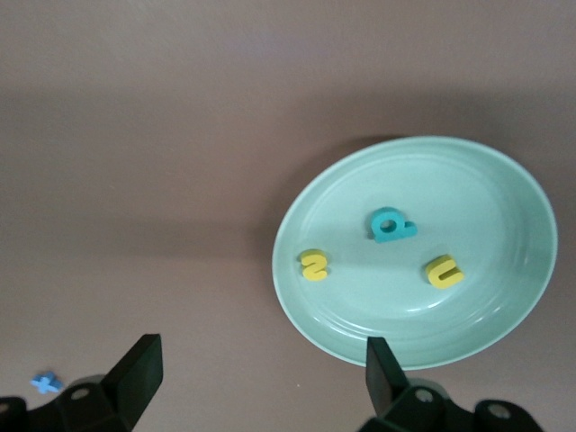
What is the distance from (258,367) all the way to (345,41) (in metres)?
0.30

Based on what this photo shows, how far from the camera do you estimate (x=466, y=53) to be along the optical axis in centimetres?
21.6

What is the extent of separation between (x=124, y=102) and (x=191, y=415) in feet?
1.11

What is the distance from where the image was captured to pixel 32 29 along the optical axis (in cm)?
23.2

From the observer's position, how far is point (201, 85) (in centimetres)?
23.8

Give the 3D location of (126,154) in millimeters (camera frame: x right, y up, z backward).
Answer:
(-125, 48, -264)

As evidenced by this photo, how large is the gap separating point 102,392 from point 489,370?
33.9 centimetres

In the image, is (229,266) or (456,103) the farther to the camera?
(229,266)

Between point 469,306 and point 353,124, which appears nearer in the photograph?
point 353,124

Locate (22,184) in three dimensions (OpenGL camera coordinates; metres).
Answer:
(-0.220, 0.027, -0.283)

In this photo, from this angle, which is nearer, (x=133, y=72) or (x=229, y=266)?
(x=133, y=72)

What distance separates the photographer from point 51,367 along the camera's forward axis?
37.7 centimetres

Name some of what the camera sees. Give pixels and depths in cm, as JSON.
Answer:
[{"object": "green plate", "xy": [486, 199], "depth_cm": 24.5}]

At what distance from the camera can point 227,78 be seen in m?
0.23

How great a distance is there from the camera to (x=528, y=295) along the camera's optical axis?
0.848 feet

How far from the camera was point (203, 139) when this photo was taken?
254mm

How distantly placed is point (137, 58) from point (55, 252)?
191 millimetres

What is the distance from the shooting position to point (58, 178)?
0.28 metres
